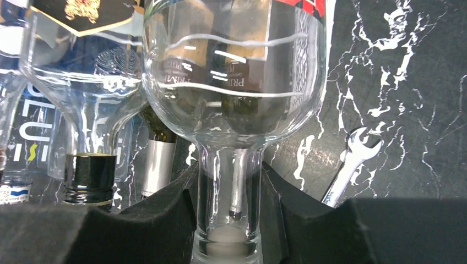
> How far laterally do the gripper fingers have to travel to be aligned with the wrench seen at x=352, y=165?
13.4 cm right, approximately.
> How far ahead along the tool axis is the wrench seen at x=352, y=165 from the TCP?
5.9 cm in the pointing direction.
